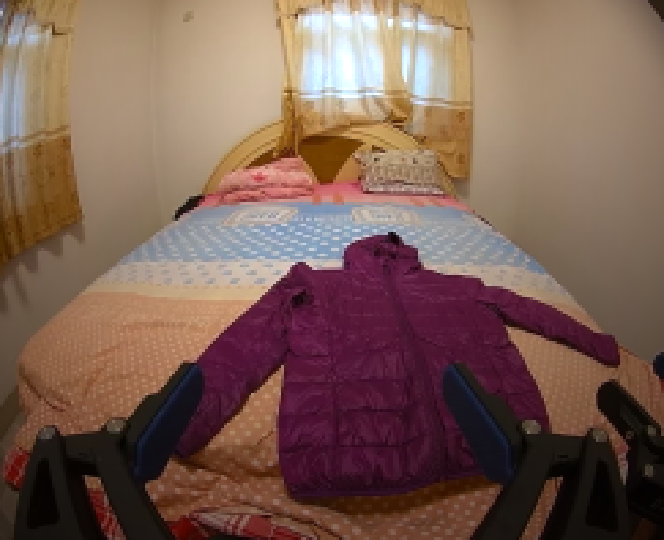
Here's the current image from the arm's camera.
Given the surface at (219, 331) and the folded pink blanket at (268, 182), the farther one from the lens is the folded pink blanket at (268, 182).
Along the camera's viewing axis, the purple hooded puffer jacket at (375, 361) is 0.45 meters out.
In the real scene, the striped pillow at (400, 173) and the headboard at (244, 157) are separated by 1.13 meters, point to point.
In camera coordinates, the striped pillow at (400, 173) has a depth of 1.77 meters.
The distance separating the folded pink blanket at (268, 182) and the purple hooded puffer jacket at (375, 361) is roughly 1.41 meters.
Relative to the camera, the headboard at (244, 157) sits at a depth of 1.97 meters.
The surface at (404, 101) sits 1.70 meters from the camera.
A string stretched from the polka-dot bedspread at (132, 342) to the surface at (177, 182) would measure 2.00 meters.
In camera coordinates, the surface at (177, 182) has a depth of 2.08 meters.
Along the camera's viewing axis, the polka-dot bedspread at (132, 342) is 0.50 meters out.
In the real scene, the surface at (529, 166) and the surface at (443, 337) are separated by 2.02 meters, point to point.
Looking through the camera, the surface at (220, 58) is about 1.64 meters away.
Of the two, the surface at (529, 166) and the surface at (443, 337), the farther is the surface at (529, 166).
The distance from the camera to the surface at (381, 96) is 1.70 meters.
